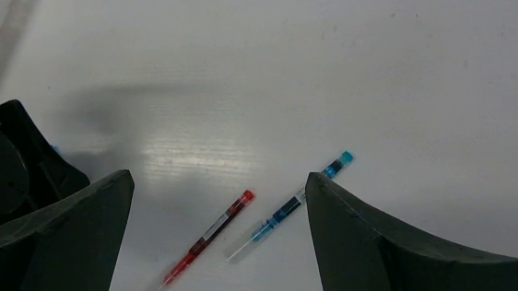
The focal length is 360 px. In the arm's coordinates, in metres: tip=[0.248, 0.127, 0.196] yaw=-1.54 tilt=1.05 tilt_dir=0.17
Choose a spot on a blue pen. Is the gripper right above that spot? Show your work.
Blue pen: pixel (236, 252)
Spot straight below the gripper: (273, 189)
Offset right in the picture ~ -0.033 m
Offset up in the picture ~ -0.055 m
Picture right, in the arm's axes = (cos(yaw), sin(yaw)) = (cos(-1.54), sin(-1.54)) = (0.031, -1.000)
Picture up, in the arm's axes = (-sin(yaw), cos(yaw)) = (1.000, 0.031)
Move = offset right * picture right + offset up * picture up = -0.033 * (0.031, -1.000) + (-0.055) * (1.000, 0.031) = (-0.056, 0.031) m
New position = tip + move = (0.248, 0.127) + (-0.056, 0.031) = (0.192, 0.158) m
Distance to move = sqrt((-0.056)**2 + 0.031**2) = 0.064 m
Lined up (within 0.02 m)? 0.064 >= 0.02, so no
